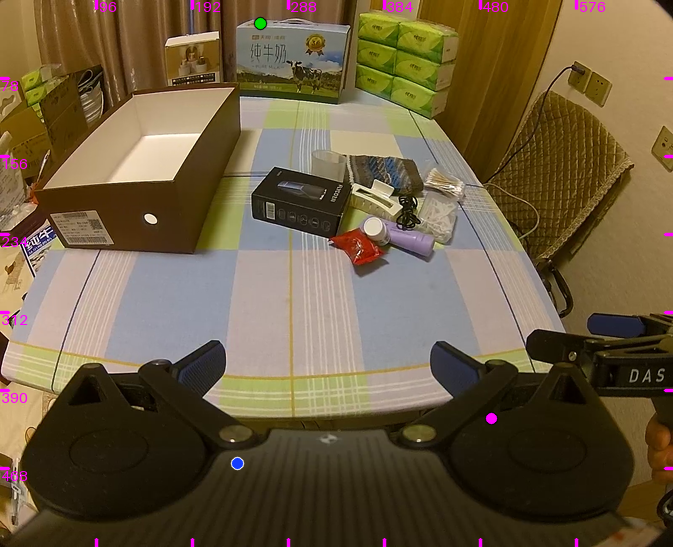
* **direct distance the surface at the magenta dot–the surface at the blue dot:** 5.5 cm
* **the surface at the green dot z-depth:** 60.1 cm
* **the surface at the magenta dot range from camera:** 5.9 cm
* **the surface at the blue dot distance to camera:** 5.0 cm
